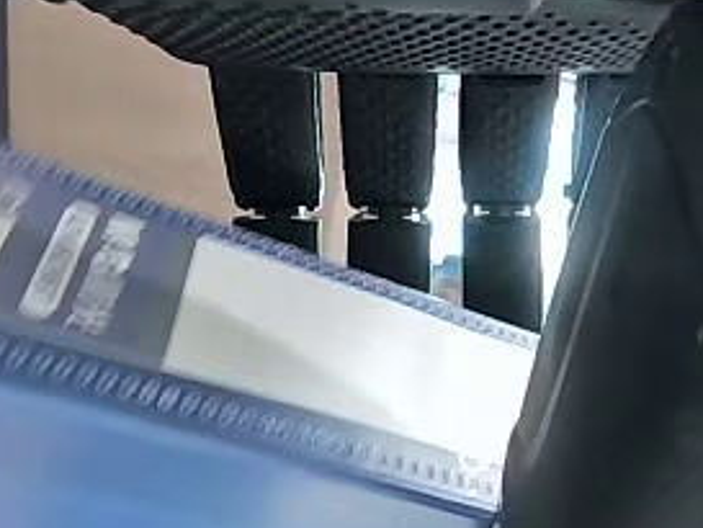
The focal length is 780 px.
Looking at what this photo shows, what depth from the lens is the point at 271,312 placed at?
0.403 feet

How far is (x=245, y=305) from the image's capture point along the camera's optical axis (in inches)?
4.80

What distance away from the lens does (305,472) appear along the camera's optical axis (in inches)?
4.59

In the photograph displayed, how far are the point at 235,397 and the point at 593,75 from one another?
72mm

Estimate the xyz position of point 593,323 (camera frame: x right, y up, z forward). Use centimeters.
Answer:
(2.4, -0.6, 7.7)

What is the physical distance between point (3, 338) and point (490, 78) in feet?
0.263

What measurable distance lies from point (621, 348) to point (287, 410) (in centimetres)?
5.7

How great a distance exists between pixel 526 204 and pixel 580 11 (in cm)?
6.2

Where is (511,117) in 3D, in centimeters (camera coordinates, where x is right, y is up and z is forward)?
(2.8, 2.6, 13.2)

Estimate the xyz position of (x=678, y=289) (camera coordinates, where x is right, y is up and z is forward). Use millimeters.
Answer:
(29, -2, 67)

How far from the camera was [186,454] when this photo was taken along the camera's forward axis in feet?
0.390

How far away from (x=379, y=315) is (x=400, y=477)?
0.084 ft

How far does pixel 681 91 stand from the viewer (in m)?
0.064

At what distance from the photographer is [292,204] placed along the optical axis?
158 millimetres

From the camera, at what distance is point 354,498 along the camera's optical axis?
117 mm

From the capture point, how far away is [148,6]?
0.277 ft

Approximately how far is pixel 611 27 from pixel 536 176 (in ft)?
0.172

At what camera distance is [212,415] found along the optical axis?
117 millimetres
